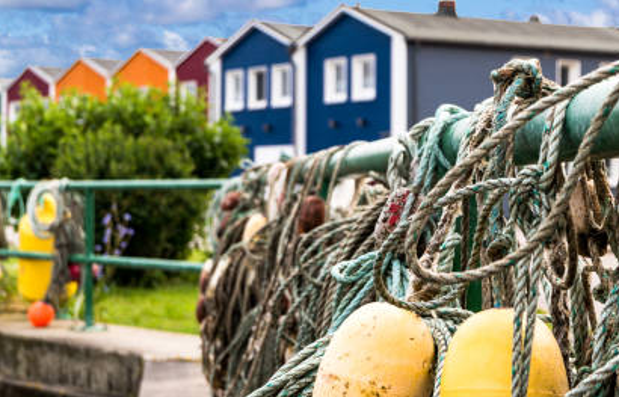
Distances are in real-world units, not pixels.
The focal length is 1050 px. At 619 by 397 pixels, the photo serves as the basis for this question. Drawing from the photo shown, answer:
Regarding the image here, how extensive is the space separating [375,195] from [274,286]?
35 centimetres

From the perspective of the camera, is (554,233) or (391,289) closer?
(554,233)

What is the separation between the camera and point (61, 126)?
13.0m

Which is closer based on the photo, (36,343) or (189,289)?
(36,343)

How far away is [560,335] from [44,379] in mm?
5118

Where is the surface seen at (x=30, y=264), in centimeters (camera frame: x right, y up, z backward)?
(-190, -45, -720)

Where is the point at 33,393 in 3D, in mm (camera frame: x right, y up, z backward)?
(-1540, -1088, -5903)

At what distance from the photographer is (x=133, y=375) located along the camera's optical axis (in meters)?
5.46

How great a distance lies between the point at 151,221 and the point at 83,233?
3995 mm

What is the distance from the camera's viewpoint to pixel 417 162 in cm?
176

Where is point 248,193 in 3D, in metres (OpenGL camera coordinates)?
(-0.20, 0.01, -3.41)

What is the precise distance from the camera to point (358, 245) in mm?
1936

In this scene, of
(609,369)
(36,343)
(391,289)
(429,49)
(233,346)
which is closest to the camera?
(609,369)

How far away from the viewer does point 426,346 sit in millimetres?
1287

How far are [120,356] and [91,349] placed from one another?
0.23 meters

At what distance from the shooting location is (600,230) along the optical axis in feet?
4.21

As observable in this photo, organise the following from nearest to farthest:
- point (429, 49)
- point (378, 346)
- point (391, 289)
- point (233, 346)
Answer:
point (378, 346) → point (391, 289) → point (233, 346) → point (429, 49)

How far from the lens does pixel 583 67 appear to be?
30032 millimetres

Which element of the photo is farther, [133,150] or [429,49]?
[429,49]

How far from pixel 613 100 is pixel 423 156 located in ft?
1.98

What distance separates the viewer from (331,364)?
133 centimetres

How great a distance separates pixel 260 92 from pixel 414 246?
3154 cm

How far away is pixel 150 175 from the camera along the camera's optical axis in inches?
458
